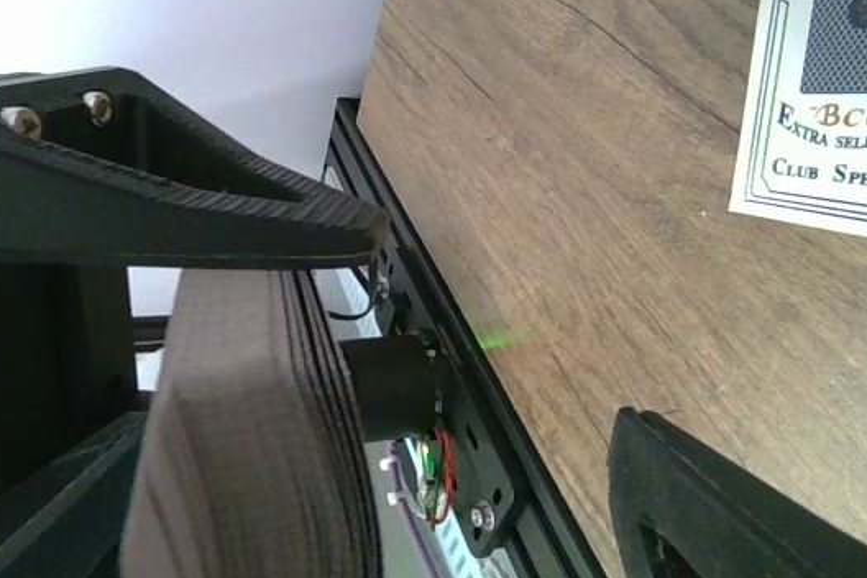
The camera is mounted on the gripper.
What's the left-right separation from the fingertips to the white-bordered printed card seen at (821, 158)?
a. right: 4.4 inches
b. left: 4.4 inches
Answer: a
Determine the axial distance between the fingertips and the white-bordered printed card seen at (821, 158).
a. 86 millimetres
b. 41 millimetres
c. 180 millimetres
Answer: a
